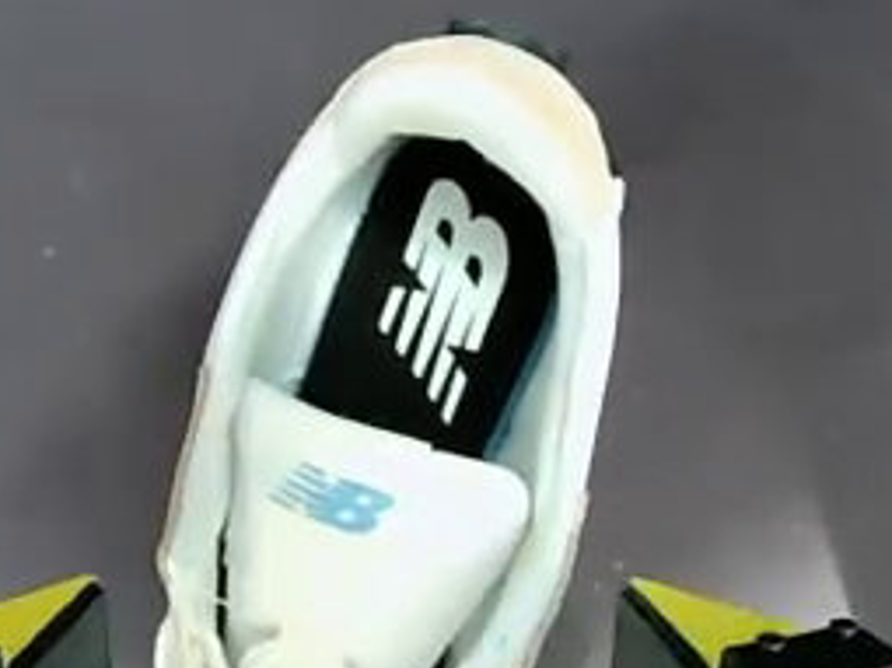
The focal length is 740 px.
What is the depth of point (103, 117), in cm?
25.3
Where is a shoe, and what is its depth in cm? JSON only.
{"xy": [383, 470], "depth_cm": 14.7}
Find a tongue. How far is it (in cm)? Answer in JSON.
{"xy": [365, 540], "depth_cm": 15.0}
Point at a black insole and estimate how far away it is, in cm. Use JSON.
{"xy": [446, 295], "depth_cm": 19.3}
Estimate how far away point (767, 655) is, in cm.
7.0
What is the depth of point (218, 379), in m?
0.163
